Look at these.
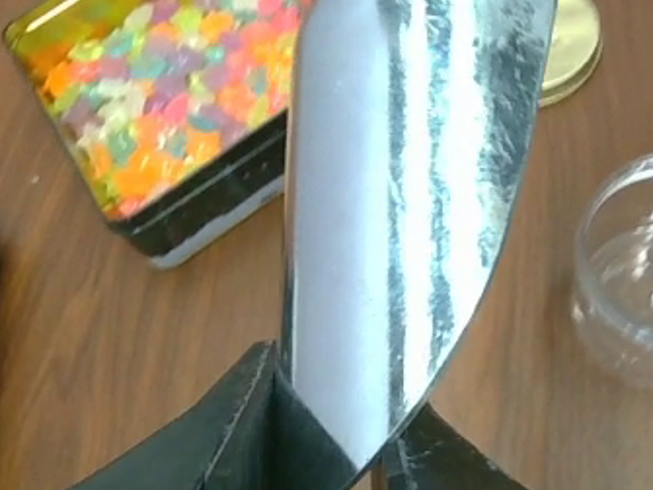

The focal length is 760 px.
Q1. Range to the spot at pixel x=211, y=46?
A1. roughly 18.0in

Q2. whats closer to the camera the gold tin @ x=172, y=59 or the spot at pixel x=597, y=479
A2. the spot at pixel x=597, y=479

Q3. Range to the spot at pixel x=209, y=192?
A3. roughly 14.9in

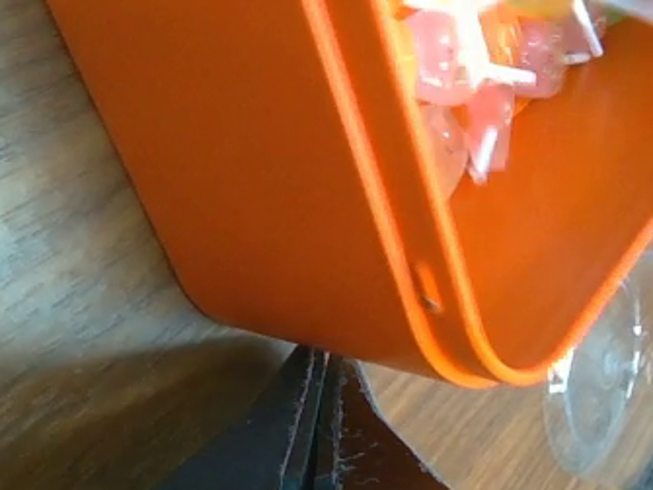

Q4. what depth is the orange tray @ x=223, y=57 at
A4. roughly 3.6in

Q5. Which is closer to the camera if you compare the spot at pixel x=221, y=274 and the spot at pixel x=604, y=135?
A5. the spot at pixel x=221, y=274

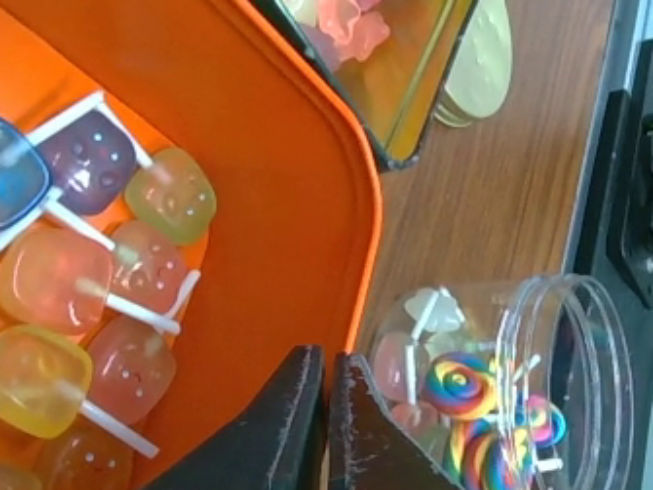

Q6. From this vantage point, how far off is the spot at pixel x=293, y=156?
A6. roughly 6.8in

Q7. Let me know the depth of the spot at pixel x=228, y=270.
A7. roughly 7.4in

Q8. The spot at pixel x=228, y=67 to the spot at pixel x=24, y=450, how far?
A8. roughly 3.5in

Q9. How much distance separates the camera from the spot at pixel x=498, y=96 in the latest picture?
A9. roughly 12.8in

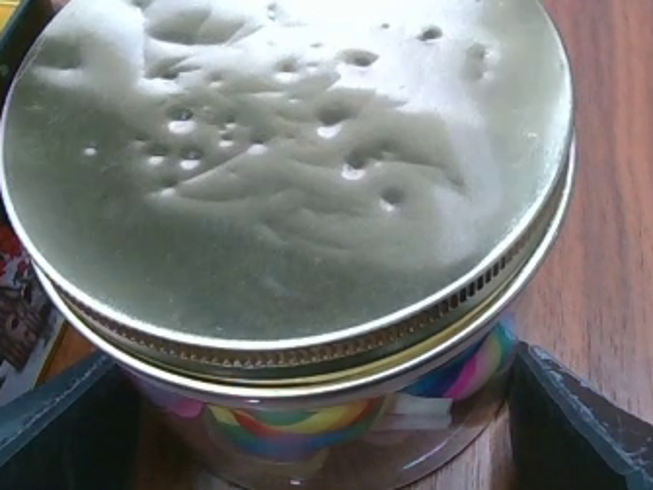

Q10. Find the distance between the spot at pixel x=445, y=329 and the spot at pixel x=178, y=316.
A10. roughly 1.3in

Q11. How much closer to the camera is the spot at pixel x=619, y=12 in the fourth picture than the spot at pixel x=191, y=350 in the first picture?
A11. 7.1in

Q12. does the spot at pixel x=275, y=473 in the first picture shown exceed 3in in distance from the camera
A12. yes

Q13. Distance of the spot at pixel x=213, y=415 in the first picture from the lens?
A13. roughly 4.2in

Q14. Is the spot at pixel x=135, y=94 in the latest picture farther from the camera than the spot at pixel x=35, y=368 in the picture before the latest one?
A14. no

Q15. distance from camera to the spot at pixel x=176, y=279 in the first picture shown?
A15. roughly 15.9in

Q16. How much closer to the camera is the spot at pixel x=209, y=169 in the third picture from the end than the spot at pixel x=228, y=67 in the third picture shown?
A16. 2.0in

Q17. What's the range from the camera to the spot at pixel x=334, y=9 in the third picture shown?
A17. roughly 8.8in

